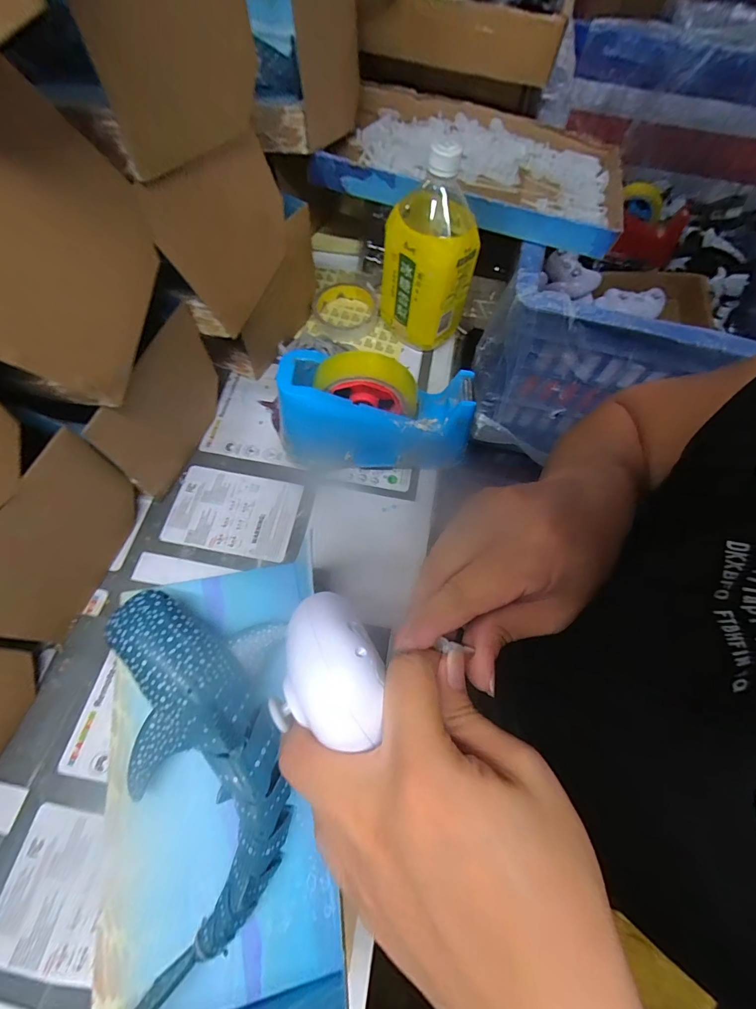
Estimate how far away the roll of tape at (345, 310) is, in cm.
51.5
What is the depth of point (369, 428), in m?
0.361
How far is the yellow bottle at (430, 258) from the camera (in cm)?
43.9
